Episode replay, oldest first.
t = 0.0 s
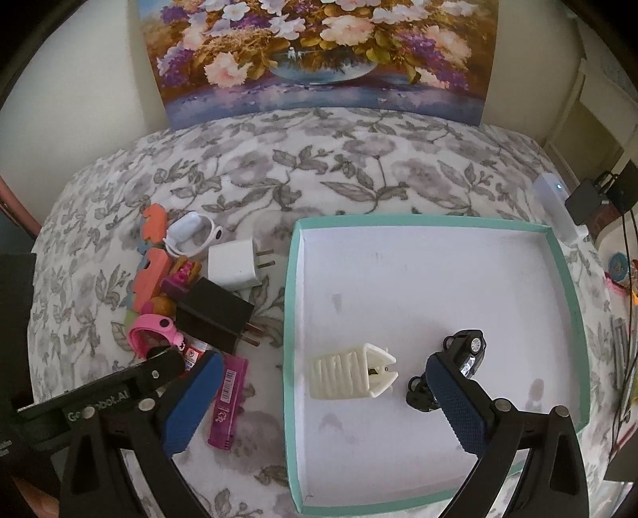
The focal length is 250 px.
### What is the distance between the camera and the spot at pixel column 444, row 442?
Estimated at 145 millimeters.

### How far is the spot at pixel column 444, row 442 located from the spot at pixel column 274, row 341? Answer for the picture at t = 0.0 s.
It comes to 162 millimeters.

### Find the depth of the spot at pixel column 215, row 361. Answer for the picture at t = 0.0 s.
Roughly 95 millimeters from the viewpoint.

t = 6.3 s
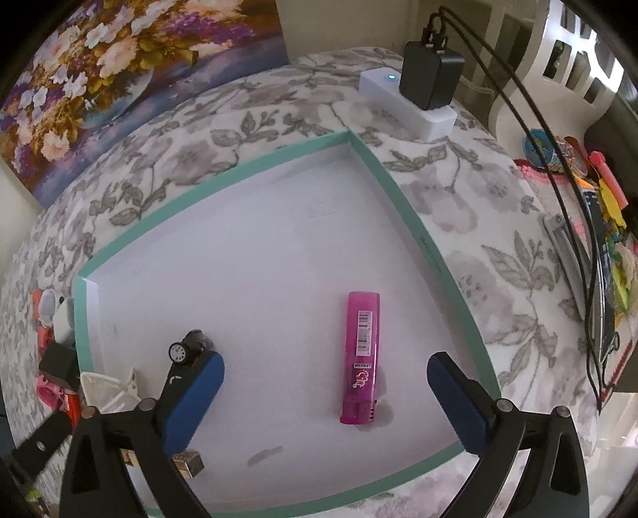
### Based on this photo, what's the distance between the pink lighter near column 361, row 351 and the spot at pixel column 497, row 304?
Best guess: 112 millimeters.

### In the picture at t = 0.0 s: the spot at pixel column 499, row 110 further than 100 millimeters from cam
yes

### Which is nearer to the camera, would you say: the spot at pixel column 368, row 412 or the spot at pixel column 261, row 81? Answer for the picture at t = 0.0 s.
The spot at pixel column 368, row 412 is nearer.

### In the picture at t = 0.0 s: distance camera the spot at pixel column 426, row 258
It's roughly 209 millimeters from the lens.

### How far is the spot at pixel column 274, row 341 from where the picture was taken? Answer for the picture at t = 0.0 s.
I'd estimate 190 millimeters.

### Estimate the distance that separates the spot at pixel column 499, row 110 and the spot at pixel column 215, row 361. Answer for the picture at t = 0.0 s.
609 millimeters or so.

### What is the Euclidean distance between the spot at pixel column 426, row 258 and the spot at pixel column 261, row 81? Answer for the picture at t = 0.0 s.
Just about 373 millimeters.

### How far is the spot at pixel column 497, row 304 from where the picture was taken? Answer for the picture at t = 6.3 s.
Its depth is about 149 millimeters.

